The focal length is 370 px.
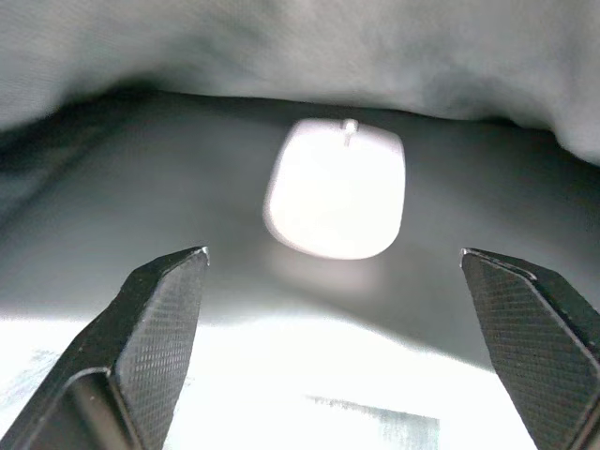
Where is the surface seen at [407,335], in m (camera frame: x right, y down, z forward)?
(0.039, 0.040, 0.133)

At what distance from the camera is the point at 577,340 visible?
62 mm

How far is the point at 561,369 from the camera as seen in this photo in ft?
0.213

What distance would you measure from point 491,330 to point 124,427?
81 mm

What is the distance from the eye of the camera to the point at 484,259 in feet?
0.308

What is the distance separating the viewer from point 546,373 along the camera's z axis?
0.069 meters

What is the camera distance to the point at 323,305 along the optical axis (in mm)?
143

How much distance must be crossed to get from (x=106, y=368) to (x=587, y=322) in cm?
8.1

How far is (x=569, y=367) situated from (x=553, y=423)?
0.013 meters

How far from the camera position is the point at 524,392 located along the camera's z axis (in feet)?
0.247

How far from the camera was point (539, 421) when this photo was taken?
0.071 m

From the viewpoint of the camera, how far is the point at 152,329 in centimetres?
6.8

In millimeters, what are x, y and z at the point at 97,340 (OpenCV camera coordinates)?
(-34, 20, 62)

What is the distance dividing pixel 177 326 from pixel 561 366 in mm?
74

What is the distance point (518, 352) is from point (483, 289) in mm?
19

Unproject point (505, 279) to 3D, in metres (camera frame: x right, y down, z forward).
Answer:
(0.047, 0.012, 0.083)

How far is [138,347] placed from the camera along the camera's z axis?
0.209 ft
